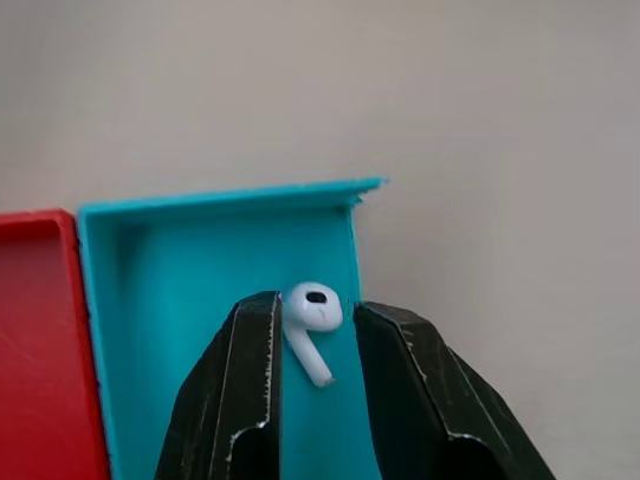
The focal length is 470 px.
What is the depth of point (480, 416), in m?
0.064
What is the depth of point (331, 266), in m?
0.157
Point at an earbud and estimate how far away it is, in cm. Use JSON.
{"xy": [310, 310], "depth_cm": 14.8}
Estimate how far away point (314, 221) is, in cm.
15.6
